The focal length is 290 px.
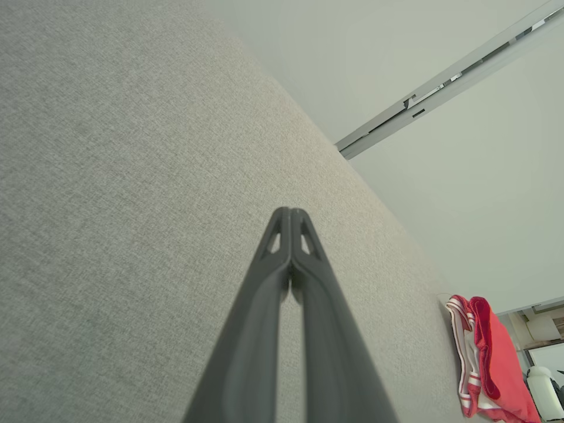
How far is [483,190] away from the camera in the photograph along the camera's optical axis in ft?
3.009

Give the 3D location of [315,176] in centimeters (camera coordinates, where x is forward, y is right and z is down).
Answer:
(37.2, 4.3, -4.6)

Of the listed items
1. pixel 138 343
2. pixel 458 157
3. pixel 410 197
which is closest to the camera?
pixel 138 343

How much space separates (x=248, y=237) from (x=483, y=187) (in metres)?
0.959

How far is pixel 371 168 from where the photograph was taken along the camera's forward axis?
3.086 ft

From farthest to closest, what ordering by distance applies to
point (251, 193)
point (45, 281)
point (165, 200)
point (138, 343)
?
1. point (251, 193)
2. point (165, 200)
3. point (138, 343)
4. point (45, 281)

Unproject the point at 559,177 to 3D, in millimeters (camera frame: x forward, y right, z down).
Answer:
(847, 849, -105)

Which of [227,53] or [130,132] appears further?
[227,53]

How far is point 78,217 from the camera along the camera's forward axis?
0.158 metres

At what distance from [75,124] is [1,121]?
37 mm

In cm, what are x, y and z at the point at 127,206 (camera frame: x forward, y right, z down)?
(17.9, -9.7, -0.3)

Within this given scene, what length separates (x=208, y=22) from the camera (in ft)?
1.183

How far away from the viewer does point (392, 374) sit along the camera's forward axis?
0.313 meters

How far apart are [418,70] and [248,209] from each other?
2.359ft

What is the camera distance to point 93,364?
144mm

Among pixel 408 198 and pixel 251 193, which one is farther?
pixel 408 198

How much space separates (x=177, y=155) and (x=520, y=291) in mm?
1476

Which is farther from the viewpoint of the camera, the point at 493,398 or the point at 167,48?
the point at 493,398

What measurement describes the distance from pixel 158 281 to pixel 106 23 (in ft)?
0.720

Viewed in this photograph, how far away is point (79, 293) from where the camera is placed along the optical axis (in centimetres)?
14.8

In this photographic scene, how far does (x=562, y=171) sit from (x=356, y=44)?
739 millimetres

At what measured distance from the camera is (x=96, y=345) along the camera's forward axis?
14.7cm

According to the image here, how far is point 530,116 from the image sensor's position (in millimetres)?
758
